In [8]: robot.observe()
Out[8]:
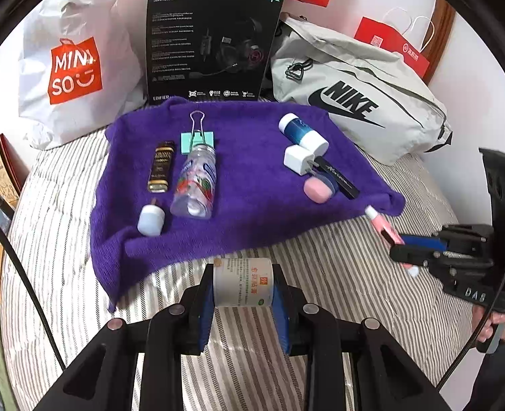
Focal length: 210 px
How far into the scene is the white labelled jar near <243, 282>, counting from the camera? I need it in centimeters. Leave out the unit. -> 9.8
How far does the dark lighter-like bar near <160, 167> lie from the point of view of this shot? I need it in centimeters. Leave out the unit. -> 21.5
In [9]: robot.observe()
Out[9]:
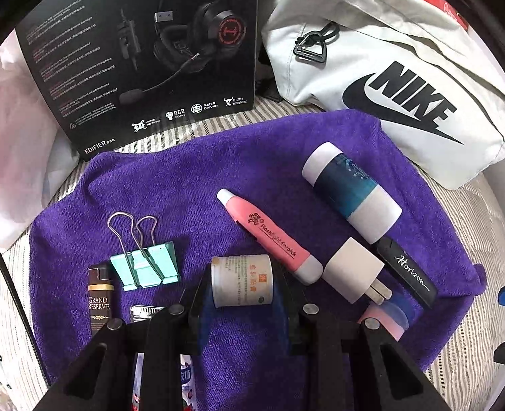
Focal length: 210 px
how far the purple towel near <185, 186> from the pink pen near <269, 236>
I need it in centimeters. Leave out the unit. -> 7.3
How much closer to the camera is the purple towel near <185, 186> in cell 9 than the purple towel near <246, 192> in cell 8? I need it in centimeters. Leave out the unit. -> 7.8
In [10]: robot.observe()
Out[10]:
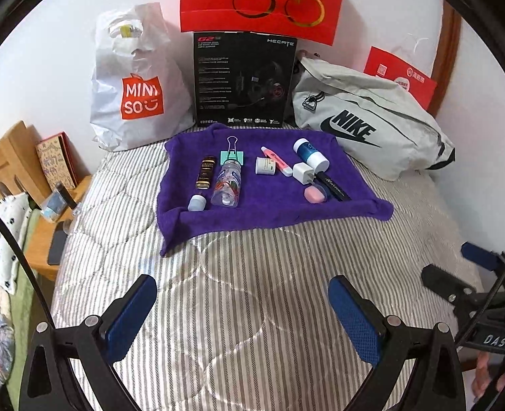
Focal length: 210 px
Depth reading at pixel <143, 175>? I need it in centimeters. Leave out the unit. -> 35.1
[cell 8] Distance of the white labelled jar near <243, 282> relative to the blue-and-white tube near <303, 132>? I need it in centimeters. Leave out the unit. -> 23.7
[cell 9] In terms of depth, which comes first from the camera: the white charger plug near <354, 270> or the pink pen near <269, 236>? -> white charger plug
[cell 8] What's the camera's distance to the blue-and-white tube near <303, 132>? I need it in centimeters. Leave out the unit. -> 27.3
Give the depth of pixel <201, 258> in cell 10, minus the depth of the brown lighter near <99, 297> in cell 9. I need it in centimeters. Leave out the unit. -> 16.0
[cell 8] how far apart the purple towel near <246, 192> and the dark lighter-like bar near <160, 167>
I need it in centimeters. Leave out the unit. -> 10.2
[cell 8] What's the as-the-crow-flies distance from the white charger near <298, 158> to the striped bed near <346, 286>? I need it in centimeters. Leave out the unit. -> 15.6
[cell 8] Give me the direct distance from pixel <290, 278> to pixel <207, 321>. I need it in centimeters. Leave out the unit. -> 12.3
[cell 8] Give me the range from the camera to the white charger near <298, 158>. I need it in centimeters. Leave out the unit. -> 24.2
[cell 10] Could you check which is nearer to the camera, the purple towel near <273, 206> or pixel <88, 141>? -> purple towel near <273, 206>
